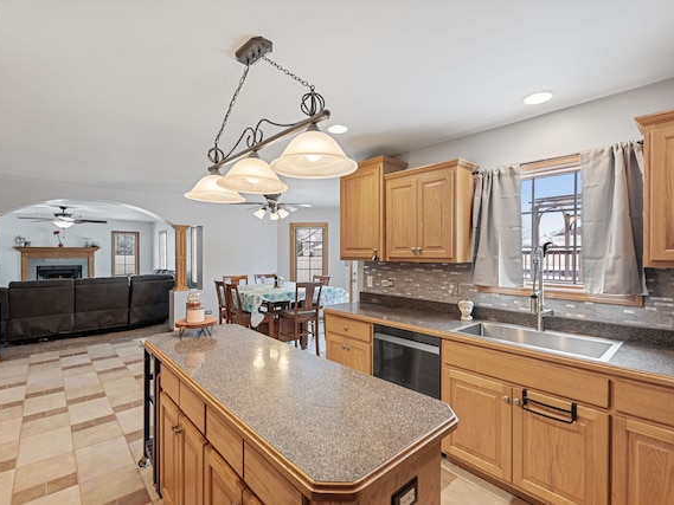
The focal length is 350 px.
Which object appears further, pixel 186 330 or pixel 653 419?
pixel 186 330

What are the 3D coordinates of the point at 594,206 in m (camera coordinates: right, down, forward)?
(1.57, -0.28, 2.14)

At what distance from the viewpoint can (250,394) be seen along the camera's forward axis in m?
1.28

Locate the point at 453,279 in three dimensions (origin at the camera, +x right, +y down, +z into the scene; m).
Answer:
(0.96, 0.23, 2.90)

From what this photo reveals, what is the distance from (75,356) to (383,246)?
4331 millimetres

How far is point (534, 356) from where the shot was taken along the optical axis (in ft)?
6.01

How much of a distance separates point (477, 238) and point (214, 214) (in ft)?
16.7

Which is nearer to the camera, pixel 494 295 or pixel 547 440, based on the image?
pixel 547 440

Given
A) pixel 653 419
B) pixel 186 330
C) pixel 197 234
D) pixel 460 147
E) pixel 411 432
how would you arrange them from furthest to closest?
pixel 197 234
pixel 460 147
pixel 186 330
pixel 653 419
pixel 411 432

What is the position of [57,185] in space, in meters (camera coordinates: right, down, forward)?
(-3.86, -0.93, 4.78)

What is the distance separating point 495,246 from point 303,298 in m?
3.05

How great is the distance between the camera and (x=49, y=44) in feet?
5.33

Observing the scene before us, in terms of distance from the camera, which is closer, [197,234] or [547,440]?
[547,440]

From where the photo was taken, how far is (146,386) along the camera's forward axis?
2.05 meters

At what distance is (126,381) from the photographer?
3674 mm

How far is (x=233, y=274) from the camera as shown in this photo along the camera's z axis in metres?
6.82

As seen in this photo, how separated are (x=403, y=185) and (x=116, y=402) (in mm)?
3228

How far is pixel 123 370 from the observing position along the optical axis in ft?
13.1

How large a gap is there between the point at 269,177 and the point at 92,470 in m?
2.20

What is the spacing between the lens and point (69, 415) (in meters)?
2.91

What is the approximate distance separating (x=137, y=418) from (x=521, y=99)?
12.2ft

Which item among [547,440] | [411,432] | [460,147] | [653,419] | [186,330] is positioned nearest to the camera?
[411,432]

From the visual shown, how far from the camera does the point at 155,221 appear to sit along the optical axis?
32.9 feet
